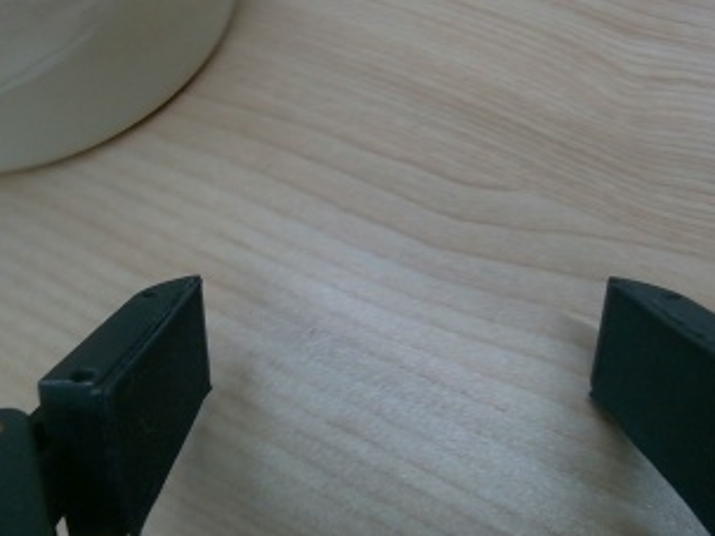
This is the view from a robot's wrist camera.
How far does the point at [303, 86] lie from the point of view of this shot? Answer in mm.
approximately 146 mm
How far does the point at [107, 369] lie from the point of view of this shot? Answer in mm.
approximately 64 mm
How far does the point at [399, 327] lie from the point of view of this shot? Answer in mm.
approximately 113 mm
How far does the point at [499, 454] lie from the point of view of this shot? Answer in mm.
approximately 100 mm
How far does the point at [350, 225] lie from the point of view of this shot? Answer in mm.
approximately 125 mm
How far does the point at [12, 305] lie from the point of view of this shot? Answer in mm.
approximately 123 mm
